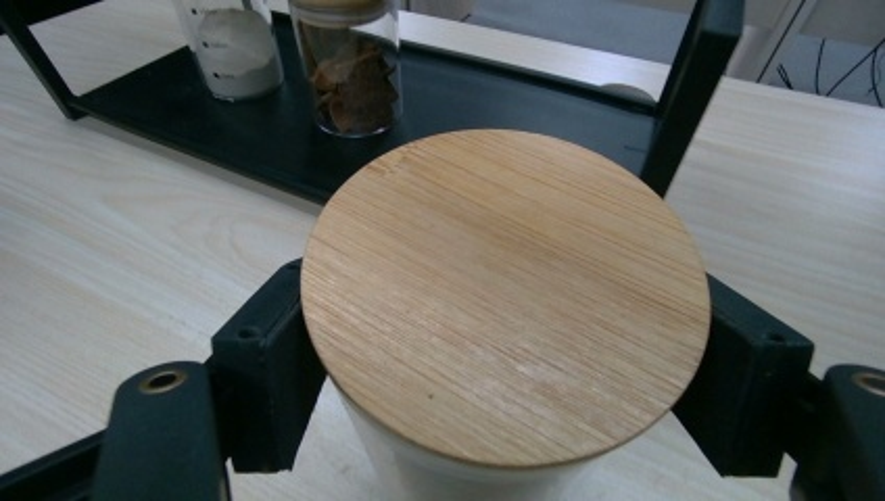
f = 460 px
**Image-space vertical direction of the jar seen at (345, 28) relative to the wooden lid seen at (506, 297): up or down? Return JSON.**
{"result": "up"}

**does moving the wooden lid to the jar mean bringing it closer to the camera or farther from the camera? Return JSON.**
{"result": "farther"}

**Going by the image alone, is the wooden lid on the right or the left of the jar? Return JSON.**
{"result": "right"}

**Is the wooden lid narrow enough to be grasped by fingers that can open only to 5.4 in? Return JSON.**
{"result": true}

